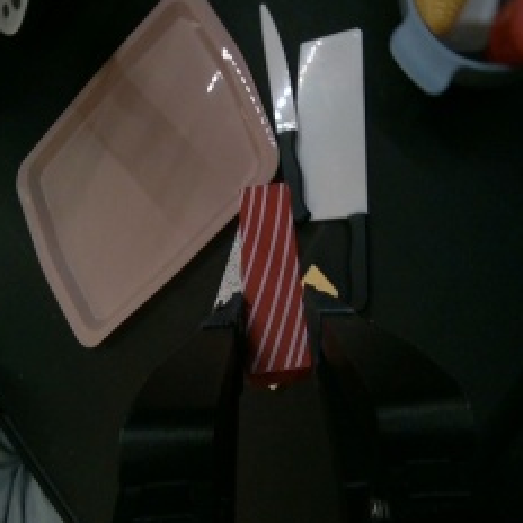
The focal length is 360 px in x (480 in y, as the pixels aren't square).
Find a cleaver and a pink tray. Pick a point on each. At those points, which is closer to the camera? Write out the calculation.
Cleaver: at (332, 156), depth ≈ 25.0 cm
Pink tray: at (156, 154), depth ≈ 29.5 cm
Comparison: 25.0 < 29.5
Closer to the camera: cleaver
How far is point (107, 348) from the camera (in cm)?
30.5
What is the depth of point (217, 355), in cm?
9.6
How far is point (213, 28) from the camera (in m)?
0.28
